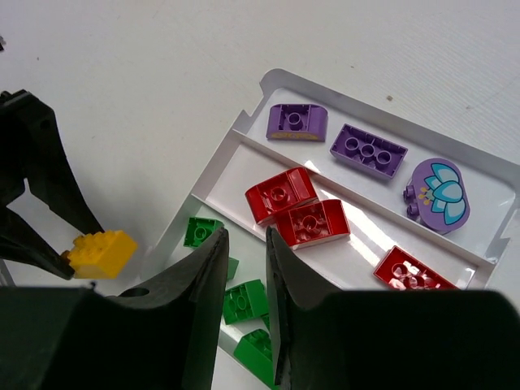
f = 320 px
**Question:** How far is the purple lego at [302, 122] from where the fingertips are?
**Answer:** ~21.6 cm

**Question:** Q: lateral offset of the yellow lego at [100, 255] from the end effector's fingertips.
**Answer:** 11.0 cm to the left

